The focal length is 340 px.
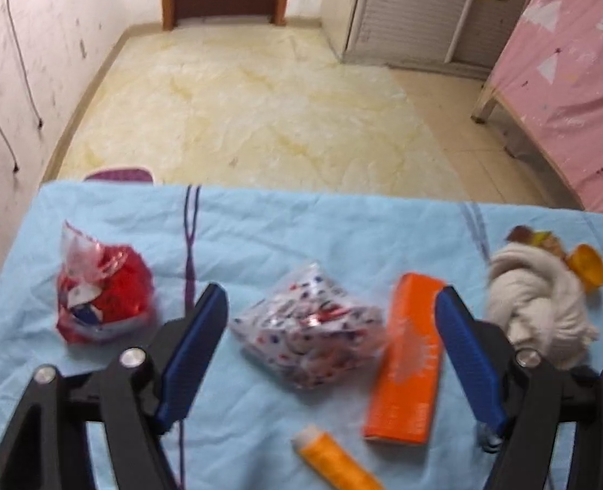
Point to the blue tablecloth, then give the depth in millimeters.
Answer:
(326, 236), 213 millimeters

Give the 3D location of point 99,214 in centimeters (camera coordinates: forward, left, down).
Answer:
(19.9, 13.9, -1.7)

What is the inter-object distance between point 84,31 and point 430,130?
6.272ft

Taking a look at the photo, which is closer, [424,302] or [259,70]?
[424,302]

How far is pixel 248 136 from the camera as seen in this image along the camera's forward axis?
1370 millimetres

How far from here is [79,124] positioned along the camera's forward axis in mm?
1314

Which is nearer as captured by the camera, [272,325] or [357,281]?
[272,325]

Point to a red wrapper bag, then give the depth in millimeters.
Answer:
[105,296], 144 millimeters

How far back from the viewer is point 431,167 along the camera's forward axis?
139.9cm

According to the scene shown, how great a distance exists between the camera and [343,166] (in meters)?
1.334

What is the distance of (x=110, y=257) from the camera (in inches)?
5.96

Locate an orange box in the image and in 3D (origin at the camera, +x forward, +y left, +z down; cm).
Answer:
[407,367], at (15.0, -5.0, 6.0)

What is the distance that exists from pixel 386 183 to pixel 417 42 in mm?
1199

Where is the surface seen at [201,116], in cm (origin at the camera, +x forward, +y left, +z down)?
(141.7, 47.2, -57.9)

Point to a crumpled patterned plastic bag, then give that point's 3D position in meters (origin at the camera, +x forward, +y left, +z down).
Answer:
[309,337], at (0.149, -0.003, 0.042)

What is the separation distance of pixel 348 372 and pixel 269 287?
65mm

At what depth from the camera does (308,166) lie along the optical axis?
1311mm

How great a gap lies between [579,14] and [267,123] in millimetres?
1581

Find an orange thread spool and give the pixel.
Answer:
[342,470]

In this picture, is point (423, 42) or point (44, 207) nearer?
point (44, 207)

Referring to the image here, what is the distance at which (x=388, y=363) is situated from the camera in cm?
15.5

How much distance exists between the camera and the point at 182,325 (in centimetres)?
9.1
